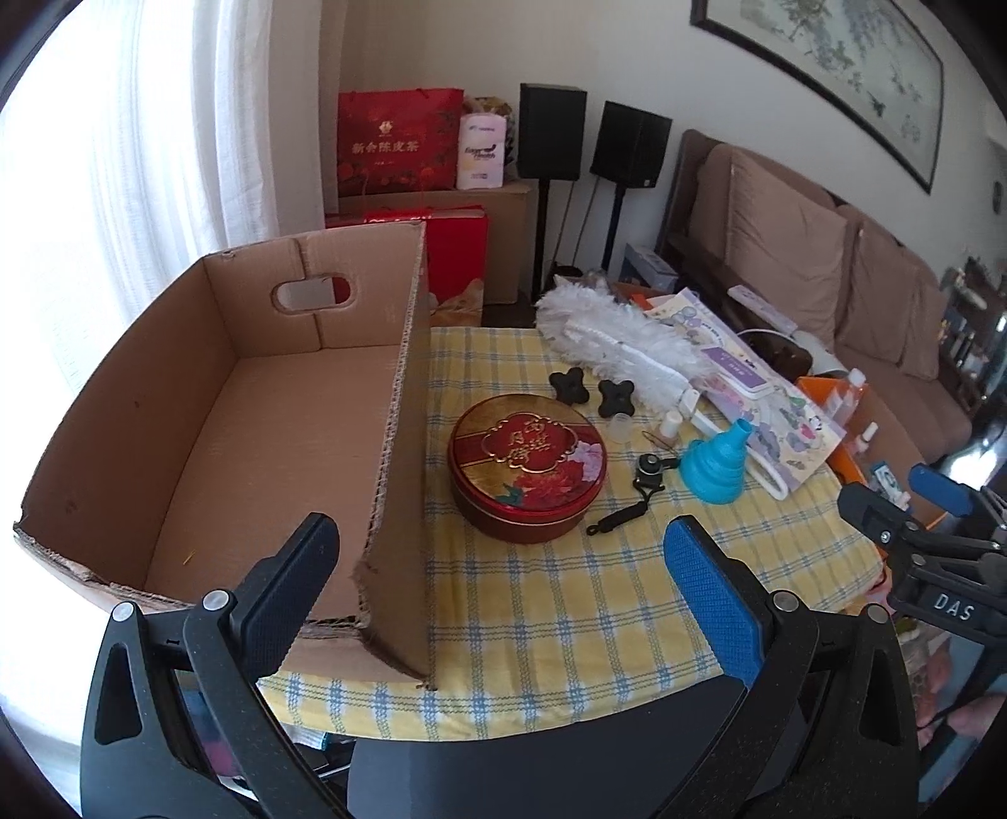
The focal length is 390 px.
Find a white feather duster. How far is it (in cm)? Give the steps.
Location: (622, 340)
Edges: (600, 378), (645, 315)
Apparent span = sqrt((645 - 600)**2 + (378 - 315)**2) = 77 px
Real span ~ 8.1 cm
Depth = focal length * real span / apparent span = 390 * 8.1 / 77 = 41.0 cm
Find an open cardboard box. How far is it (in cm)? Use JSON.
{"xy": [208, 441], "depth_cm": 30.2}
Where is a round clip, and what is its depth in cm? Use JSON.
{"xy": [649, 469], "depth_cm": 31.5}
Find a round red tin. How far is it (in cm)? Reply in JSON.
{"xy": [527, 465], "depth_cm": 25.3}
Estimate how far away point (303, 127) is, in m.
0.345
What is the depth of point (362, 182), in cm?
59.7
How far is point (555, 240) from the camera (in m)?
1.091
